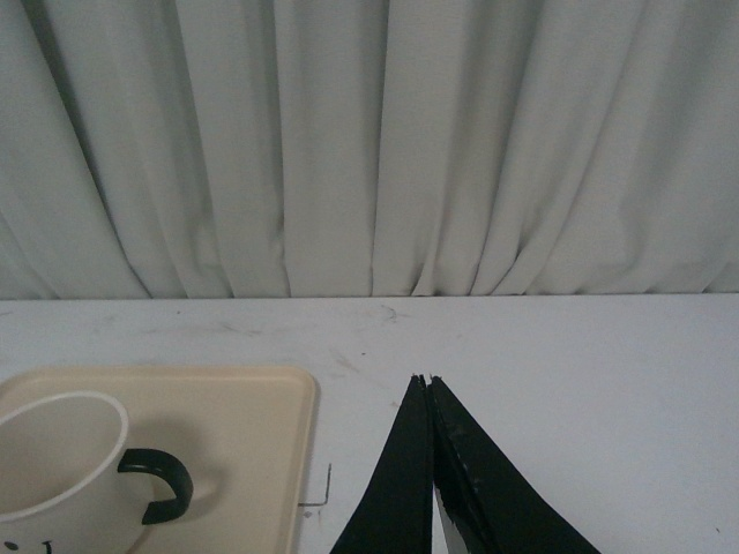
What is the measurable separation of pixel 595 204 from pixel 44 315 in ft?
2.15

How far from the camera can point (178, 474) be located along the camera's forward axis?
291 millimetres

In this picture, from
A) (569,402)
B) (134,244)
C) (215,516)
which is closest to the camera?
(215,516)

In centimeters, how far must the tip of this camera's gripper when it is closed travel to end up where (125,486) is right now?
27.1

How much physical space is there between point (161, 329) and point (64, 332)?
112 millimetres

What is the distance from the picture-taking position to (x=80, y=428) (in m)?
0.33

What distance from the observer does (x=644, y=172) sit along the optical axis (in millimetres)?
477

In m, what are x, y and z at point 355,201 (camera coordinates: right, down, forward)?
(-0.016, -0.085, 0.485)

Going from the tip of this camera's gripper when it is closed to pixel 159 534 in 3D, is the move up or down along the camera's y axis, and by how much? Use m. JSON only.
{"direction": "down", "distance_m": 0.158}

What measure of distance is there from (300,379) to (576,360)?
0.950 feet

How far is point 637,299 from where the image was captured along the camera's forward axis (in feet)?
1.90

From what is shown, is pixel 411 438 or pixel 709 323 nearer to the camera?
pixel 411 438

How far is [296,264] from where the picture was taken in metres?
0.54

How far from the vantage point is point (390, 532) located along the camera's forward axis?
0.06m

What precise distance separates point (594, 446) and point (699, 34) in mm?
374

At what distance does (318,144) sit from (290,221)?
9.1 cm

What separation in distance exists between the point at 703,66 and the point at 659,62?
4.4 centimetres

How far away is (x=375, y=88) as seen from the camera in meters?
0.42

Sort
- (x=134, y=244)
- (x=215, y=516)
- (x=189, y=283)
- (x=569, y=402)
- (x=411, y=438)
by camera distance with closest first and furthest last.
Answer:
(x=411, y=438)
(x=215, y=516)
(x=569, y=402)
(x=134, y=244)
(x=189, y=283)

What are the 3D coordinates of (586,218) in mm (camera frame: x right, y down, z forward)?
(236, -70, 502)

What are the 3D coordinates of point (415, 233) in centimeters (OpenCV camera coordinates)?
(4.9, -5.3, 50.6)

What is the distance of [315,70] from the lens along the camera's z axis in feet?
1.32

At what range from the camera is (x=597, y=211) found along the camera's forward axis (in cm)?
49.6

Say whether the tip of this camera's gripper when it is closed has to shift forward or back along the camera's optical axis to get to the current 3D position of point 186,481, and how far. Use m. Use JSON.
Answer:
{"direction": "forward", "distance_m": 0.200}

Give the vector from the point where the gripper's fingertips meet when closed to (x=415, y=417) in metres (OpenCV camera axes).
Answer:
(0.000, 0.002, -0.017)

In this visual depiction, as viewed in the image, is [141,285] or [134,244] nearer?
[134,244]

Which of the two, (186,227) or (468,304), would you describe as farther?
(468,304)
